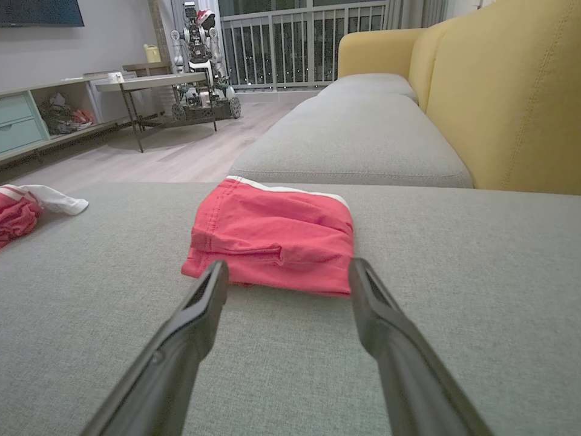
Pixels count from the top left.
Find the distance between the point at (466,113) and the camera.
about 794 millimeters
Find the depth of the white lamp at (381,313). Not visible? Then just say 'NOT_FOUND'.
NOT_FOUND
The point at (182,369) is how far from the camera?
about 67 millimeters
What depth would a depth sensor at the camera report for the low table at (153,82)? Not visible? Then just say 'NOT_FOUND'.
about 2081 millimeters
